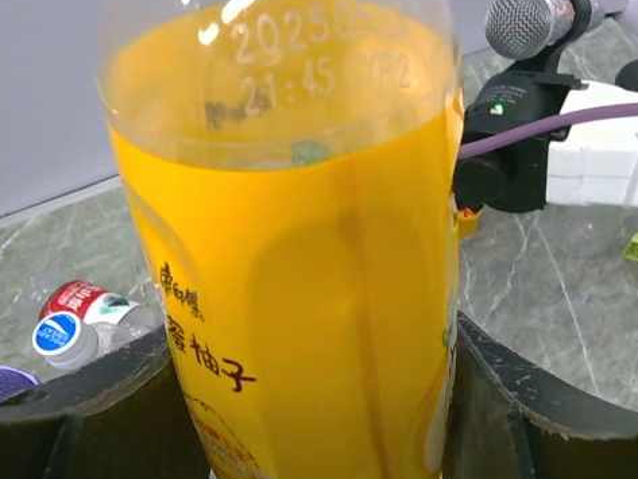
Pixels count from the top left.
Could you tell me how far apart the spot at pixel (366, 239) and the spot at pixel (421, 193) really are? A rough figure will do. Answer in a sentence. Answer: A string stretched from the spot at pixel (366, 239) to the spot at pixel (421, 193) would measure 10 millimeters.
What distance is the spot at pixel (219, 143) from the camera at? A rough figure will do. Answer in a sentence. Answer: The spot at pixel (219, 143) is at a depth of 61 millimeters.
what is distance of the spot at pixel (378, 400) to the camera
A rough figure will do. Answer in a sentence. Answer: The camera is separated from the spot at pixel (378, 400) by 82 millimeters.
Order the spot at pixel (421, 193) and the spot at pixel (555, 0) by distance to the camera: which is closest? Answer in a sentence. Answer: Between the spot at pixel (421, 193) and the spot at pixel (555, 0), the one more in the foreground is the spot at pixel (421, 193).
Tell me the distance from the camera to the spot at pixel (347, 243). A rough figure will do. Answer in a sentence. Answer: The camera depth at the spot at pixel (347, 243) is 67 millimeters.
i need the depth for the spot at pixel (143, 320)
A rough figure will do. Answer in a sentence. Answer: From the lens, the spot at pixel (143, 320) is about 515 millimeters away.
I'd like to know the distance between the spot at pixel (347, 243) and the spot at pixel (378, 400). A rough figure will do. Answer in a sentence. Answer: Going straight from the spot at pixel (347, 243) to the spot at pixel (378, 400) covers 30 millimeters.
